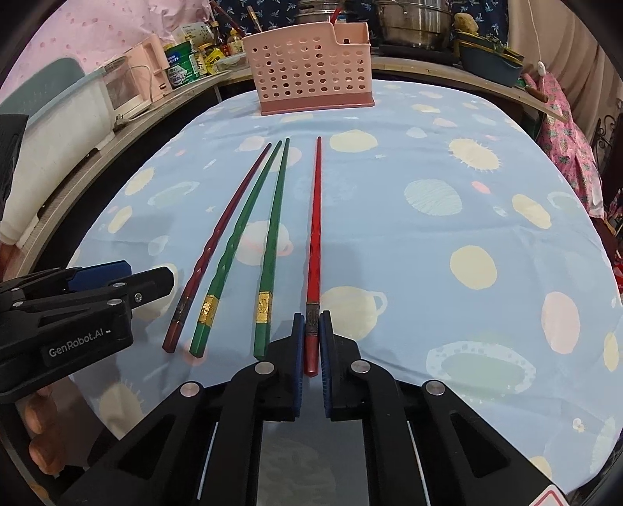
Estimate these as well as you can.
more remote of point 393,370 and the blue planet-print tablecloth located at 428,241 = the blue planet-print tablecloth located at 428,241
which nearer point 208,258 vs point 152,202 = point 208,258
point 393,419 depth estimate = 5 cm
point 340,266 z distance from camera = 15 cm
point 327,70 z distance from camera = 27 cm
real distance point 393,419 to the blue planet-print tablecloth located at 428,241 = 12 cm
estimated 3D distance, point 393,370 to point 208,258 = 14 cm
